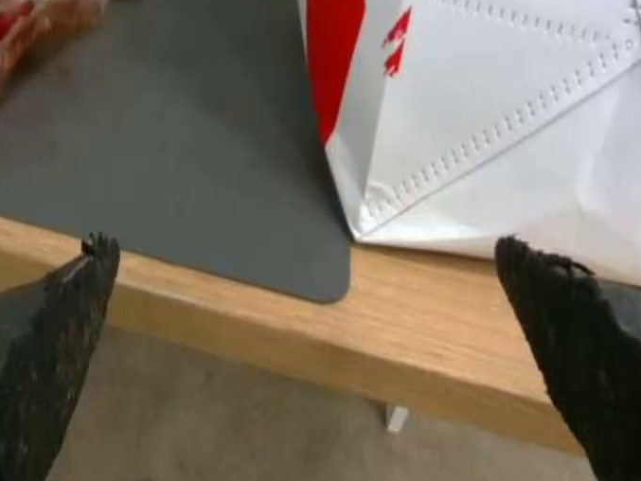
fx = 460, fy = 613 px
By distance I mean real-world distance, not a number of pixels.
distance between the point at (x=458, y=353) and the point at (x=300, y=44):
26.8cm
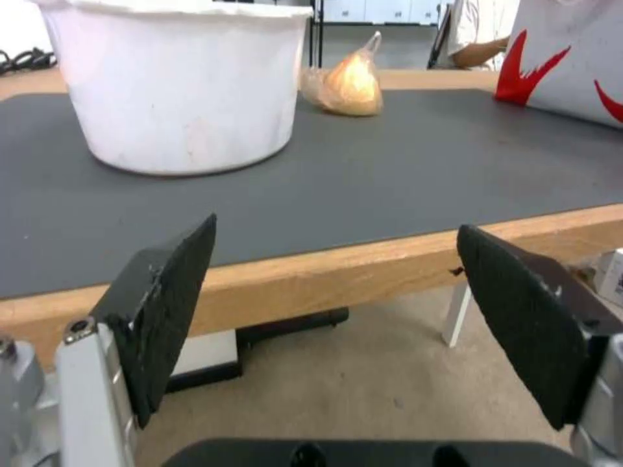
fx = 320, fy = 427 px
distance between the point at (x=501, y=305) and the point at (x=576, y=195):
22.2cm
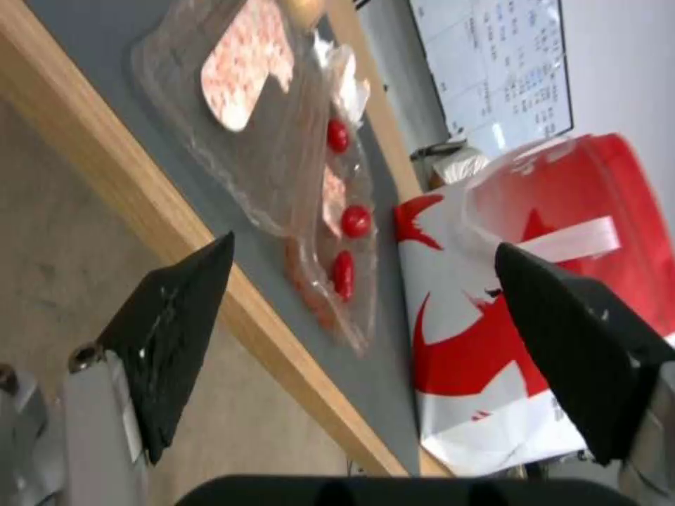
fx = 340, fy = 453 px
distance between the point at (x=453, y=55) and the point at (x=95, y=50):
308.1cm
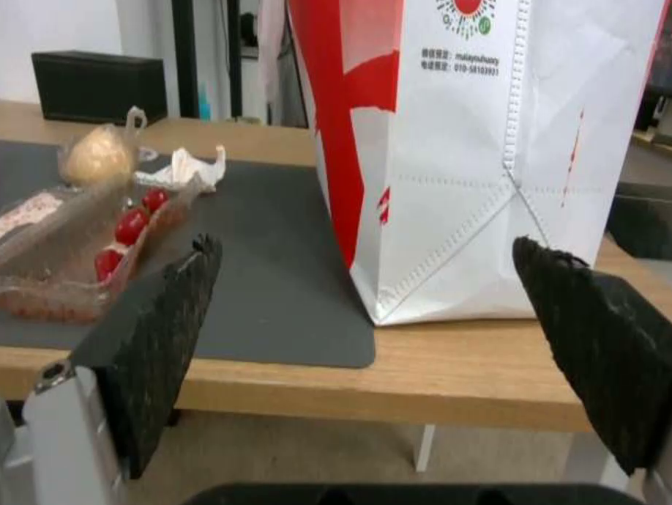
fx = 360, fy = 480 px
distance between the point at (x=408, y=190) and the point at (x=285, y=212):
22.1cm
